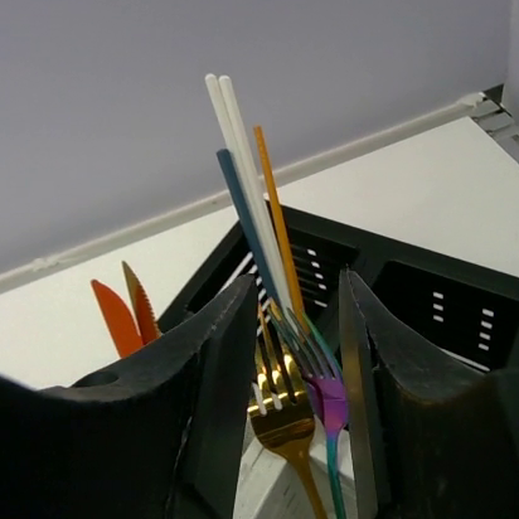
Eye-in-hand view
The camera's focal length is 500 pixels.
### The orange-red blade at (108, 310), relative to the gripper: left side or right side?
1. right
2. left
2. left

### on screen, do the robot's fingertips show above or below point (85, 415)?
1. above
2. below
1. above

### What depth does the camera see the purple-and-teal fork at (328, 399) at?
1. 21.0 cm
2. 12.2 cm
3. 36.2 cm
1. 21.0 cm

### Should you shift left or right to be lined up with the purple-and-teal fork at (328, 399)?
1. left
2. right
2. right

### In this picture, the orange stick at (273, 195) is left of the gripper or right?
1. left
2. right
1. left

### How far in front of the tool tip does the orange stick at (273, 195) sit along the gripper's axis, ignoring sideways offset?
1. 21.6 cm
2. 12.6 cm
2. 12.6 cm

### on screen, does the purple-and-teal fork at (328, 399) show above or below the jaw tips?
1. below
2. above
1. below

